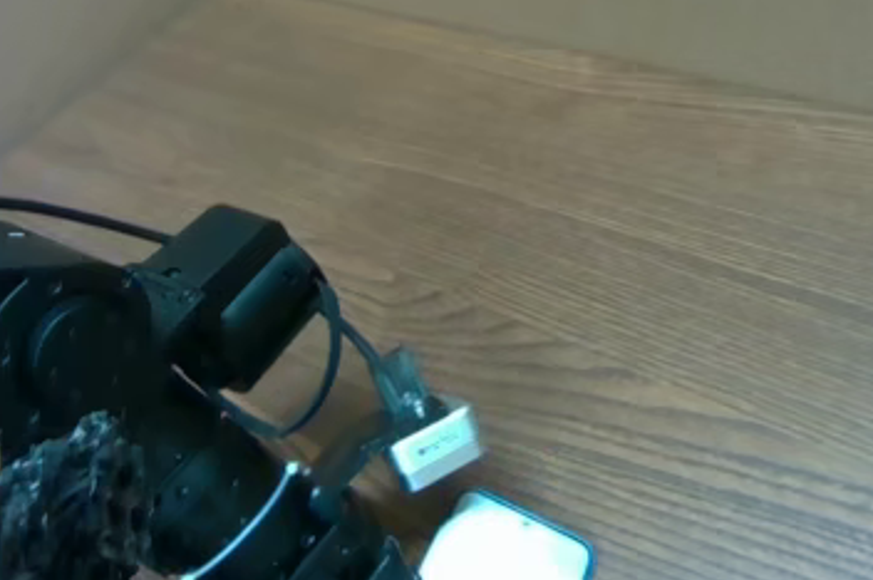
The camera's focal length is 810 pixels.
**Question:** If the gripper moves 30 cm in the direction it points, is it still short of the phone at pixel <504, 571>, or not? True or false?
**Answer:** false

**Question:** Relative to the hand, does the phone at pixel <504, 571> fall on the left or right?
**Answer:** left

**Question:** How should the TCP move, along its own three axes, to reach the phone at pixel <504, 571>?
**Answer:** 2.5 cm to the left, then 27.7 cm down, then 21.1 cm forward

